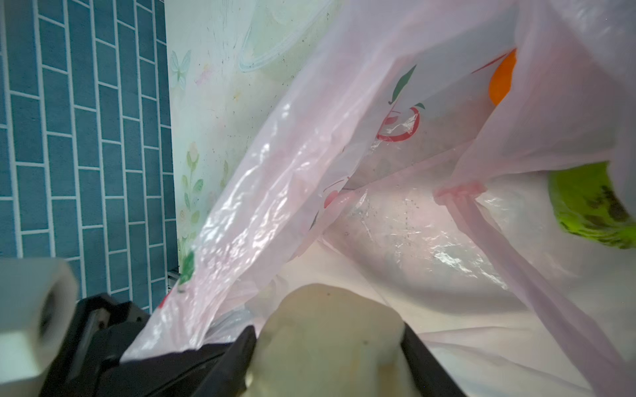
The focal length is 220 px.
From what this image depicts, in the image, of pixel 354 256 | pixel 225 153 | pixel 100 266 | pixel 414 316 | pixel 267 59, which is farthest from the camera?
pixel 100 266

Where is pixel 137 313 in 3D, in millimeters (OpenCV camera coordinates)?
(-135, 73, 162)

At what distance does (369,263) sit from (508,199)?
0.530 ft

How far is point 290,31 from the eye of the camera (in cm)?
35.2

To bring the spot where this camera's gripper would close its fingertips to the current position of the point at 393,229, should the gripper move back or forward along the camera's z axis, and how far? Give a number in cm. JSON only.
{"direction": "forward", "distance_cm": 18.2}

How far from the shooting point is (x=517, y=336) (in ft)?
0.696

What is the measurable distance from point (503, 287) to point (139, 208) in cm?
76.3

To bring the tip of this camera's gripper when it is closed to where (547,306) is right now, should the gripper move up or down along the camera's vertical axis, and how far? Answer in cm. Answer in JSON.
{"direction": "down", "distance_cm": 3.2}

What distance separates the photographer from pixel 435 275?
0.822 ft

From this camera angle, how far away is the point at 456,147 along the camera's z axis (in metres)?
0.234

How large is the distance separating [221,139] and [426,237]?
429mm

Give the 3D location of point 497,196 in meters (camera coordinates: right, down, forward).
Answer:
(0.168, -0.009, 0.216)

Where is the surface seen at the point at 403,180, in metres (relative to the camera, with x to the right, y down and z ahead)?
(0.096, -0.029, 0.265)

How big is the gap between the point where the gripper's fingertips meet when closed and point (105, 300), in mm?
155

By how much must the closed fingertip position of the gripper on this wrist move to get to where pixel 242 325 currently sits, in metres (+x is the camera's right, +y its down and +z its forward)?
(-0.049, 0.019, 0.045)

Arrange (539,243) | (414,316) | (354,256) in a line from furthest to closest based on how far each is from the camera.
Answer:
(354,256), (414,316), (539,243)

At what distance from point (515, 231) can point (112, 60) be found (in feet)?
2.747

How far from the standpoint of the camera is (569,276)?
0.625 feet

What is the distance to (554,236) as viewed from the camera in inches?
7.68

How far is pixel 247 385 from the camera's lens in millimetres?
75

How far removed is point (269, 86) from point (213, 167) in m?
0.217

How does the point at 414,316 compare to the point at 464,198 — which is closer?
the point at 464,198

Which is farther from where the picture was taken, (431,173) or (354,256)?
(354,256)

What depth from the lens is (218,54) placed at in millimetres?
463

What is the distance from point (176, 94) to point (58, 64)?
0.204m

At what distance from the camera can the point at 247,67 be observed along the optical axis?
0.412 metres
